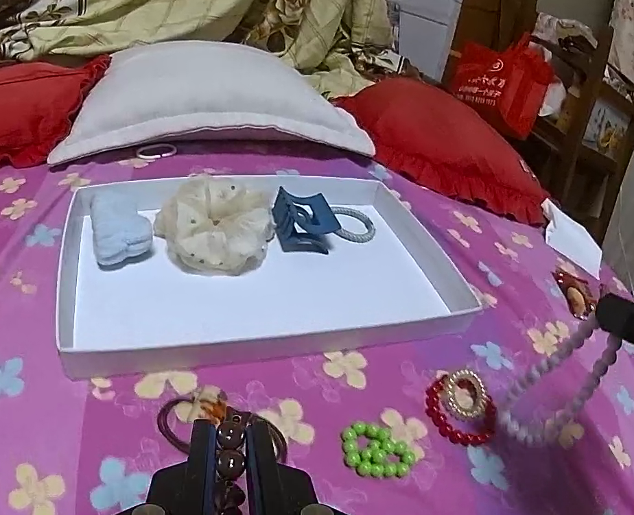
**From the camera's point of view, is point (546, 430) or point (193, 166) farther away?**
Point (193, 166)

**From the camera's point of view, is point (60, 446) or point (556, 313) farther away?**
Point (556, 313)

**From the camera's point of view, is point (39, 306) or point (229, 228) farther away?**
Point (229, 228)

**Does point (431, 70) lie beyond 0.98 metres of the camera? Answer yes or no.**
Yes

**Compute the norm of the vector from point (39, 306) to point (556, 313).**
0.534 metres

